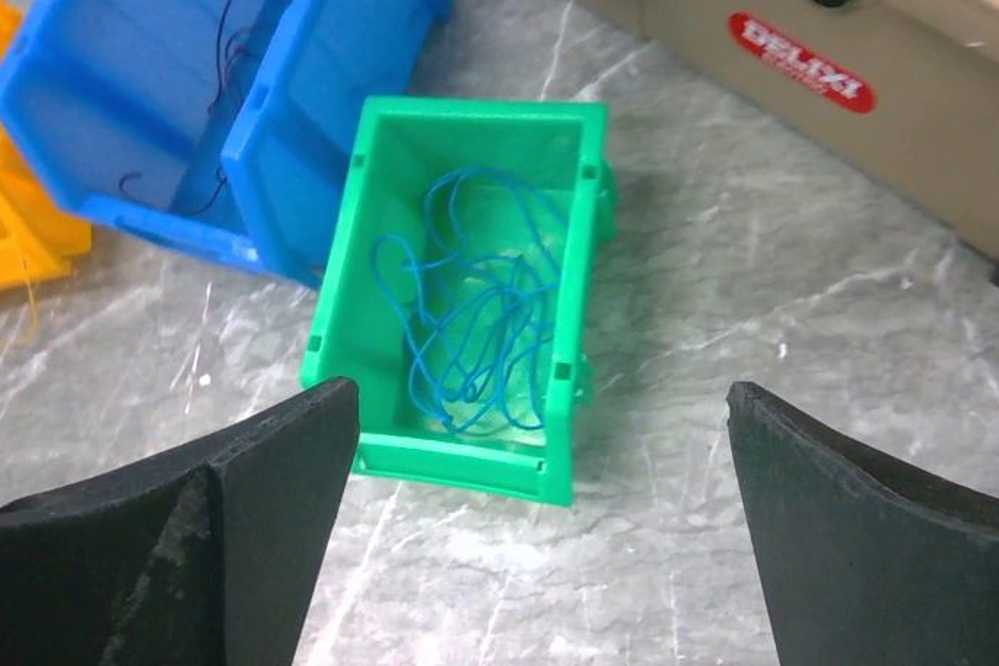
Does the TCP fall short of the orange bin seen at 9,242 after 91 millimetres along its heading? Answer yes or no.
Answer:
Yes.
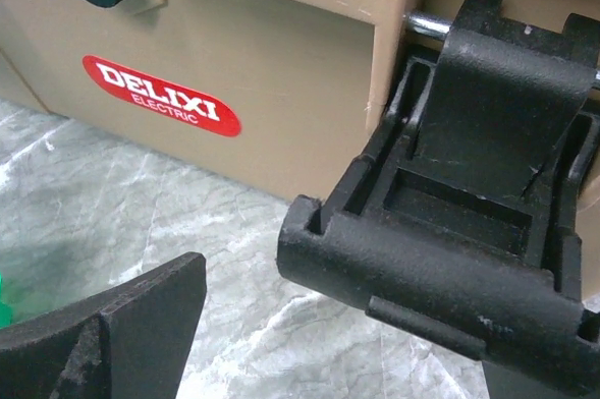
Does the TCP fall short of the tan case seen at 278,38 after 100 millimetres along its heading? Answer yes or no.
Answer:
No.
